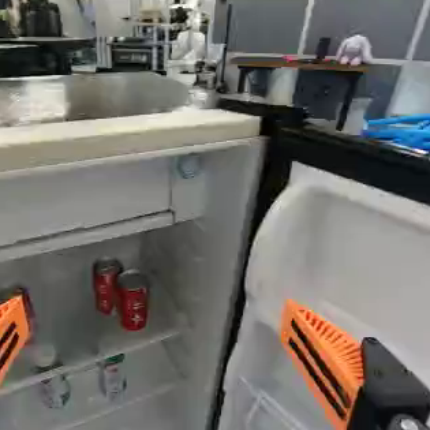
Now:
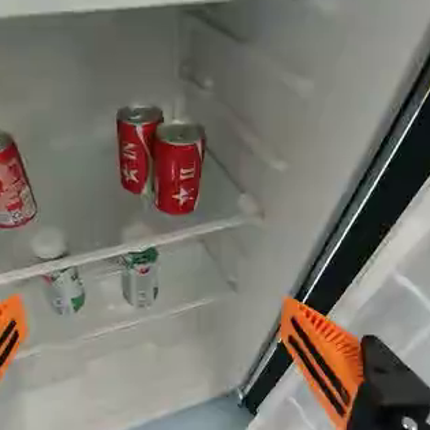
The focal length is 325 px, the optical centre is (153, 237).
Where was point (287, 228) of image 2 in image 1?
[206, 337]
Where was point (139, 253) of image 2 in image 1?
[111, 357]
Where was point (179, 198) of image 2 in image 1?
[134, 320]
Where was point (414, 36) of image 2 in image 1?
[234, 254]
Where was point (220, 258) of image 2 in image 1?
[173, 354]
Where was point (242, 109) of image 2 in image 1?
[173, 258]
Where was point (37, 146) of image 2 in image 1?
[35, 277]
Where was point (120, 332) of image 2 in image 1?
[99, 420]
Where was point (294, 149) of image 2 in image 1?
[201, 290]
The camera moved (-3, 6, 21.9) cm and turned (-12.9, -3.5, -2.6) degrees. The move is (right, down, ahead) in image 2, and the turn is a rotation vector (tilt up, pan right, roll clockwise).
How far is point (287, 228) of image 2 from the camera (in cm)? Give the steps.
Same point in image 1: (206, 337)
Lens distortion: small
Without the rotation = (206, 337) rotated by (12.9, 3.5, 2.6) degrees = (221, 264)
Shift in x = 221 - 287 = -66 px
Pixels from centre = 221 - 153 = 68 px
Depth = (focal length * move right - pixels from centre * move ahead) / shift = (325 * (-3) - 68 * 21.9) / (-66) = (-975 - 1489.2) / (-66) = -2464.2 / (-66) = 37.3 cm
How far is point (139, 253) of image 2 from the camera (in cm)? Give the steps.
Same point in image 1: (111, 357)
Lens distortion: small
Without the rotation = (111, 357) rotated by (12.9, 3.5, 2.6) degrees = (129, 277)
Shift in y = 277 - 253 = 24 px
Pixels from centre = 277 - 237 = 40 px
Depth = (focal length * move down - pixels from centre * move ahead) / shift = (325 * 6 - 40 * 21.9) / 24 = (1950 - 876) / 24 = 1074 / 24 = 44.8 cm
